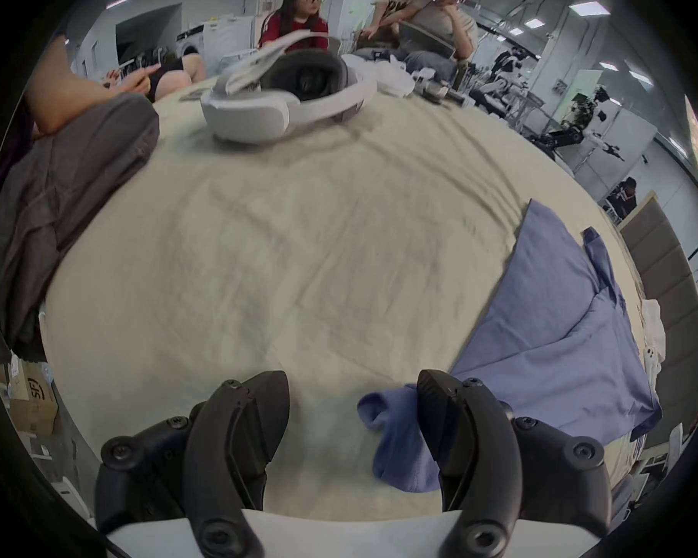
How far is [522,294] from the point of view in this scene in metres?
0.154

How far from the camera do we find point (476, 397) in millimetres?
69

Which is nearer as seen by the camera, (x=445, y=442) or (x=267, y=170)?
(x=445, y=442)

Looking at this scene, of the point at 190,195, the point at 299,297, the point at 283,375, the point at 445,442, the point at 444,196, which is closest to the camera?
the point at 445,442

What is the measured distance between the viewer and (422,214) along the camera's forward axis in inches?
6.93

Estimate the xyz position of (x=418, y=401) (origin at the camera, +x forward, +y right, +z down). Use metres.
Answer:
(0.103, 0.037, 0.067)

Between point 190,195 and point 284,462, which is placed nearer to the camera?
point 284,462

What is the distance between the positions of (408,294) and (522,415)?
0.131 m

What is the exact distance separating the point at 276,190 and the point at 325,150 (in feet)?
0.265

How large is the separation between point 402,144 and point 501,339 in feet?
0.802

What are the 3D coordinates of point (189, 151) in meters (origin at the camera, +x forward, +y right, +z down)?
(0.184, -0.190, -0.151)

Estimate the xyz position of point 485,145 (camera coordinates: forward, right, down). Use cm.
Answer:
(31.6, 26.5, -25.9)

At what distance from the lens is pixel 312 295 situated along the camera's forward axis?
0.128 metres

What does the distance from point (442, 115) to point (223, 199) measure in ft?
1.529

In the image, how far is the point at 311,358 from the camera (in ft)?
0.363

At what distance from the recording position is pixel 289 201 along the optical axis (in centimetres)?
16.1

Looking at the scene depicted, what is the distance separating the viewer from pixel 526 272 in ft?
0.552

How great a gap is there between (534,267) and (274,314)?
0.808ft

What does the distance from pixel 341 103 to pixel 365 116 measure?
9.5 centimetres

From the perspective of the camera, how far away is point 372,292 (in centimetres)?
13.5

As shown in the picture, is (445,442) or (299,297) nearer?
(445,442)

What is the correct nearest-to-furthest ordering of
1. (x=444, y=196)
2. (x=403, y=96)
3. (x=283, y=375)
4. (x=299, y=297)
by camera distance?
(x=283, y=375), (x=299, y=297), (x=444, y=196), (x=403, y=96)

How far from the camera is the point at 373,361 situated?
0.115 meters
